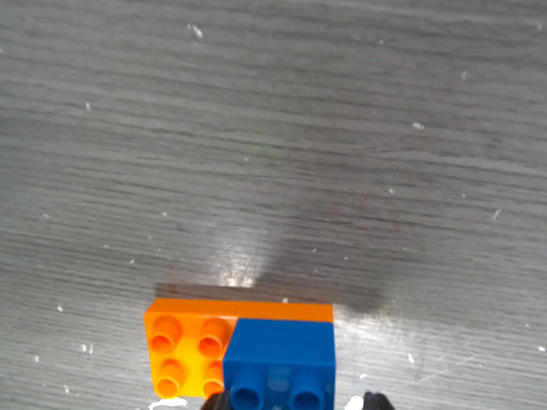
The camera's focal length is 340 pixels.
**Question:** Which side of the blue square lego brick at (279,357), left or right, should a spoon go if it must sit between the blue square lego brick at (279,357) and the orange brick at (188,328) in the picture?
**Answer:** Left.

**Question:** Suppose the image is rotated so its left edge becomes the top edge. Would the orange brick at (188,328) be below or above the blue square lego brick at (279,357)?
**Answer:** Above.

